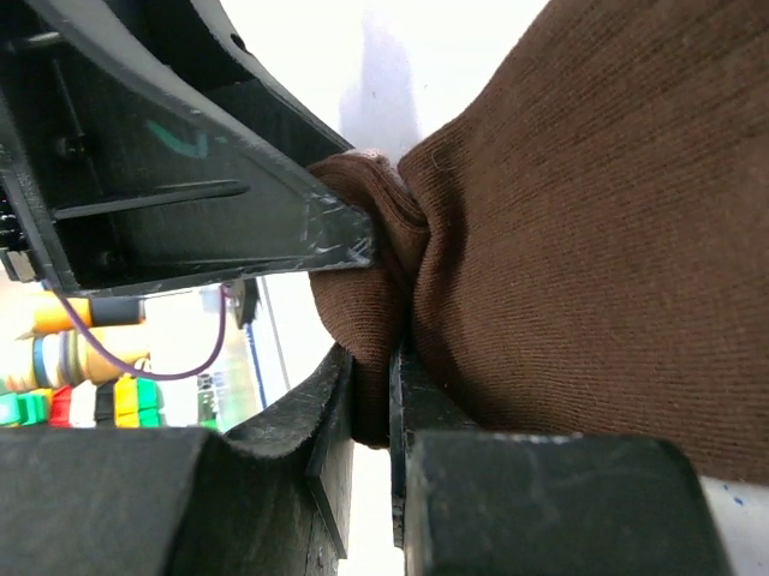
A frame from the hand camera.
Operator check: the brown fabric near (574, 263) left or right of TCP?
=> Right
